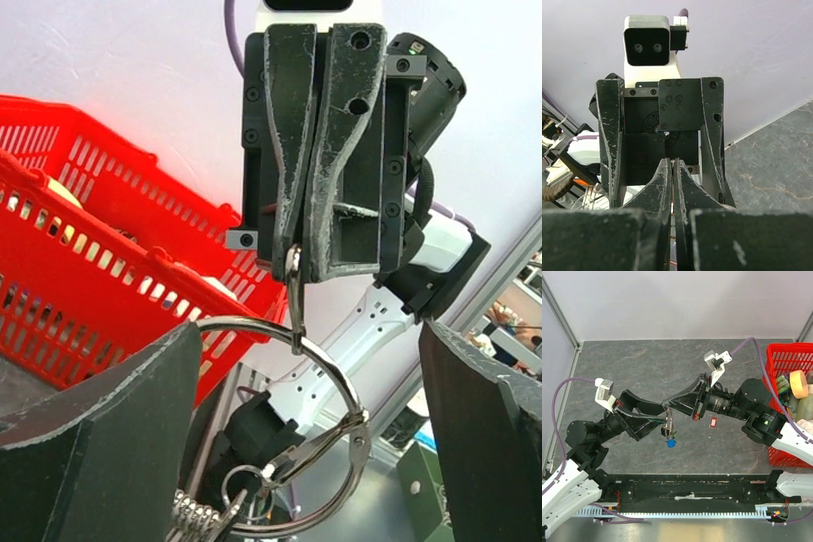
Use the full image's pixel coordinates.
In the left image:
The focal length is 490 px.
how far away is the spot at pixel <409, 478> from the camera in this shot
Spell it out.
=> Eighty-four centimetres
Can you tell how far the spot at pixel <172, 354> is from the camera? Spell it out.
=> Twelve centimetres
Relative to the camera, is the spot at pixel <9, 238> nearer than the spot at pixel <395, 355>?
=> Yep
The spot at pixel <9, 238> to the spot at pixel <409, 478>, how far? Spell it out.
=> Seventy-two centimetres
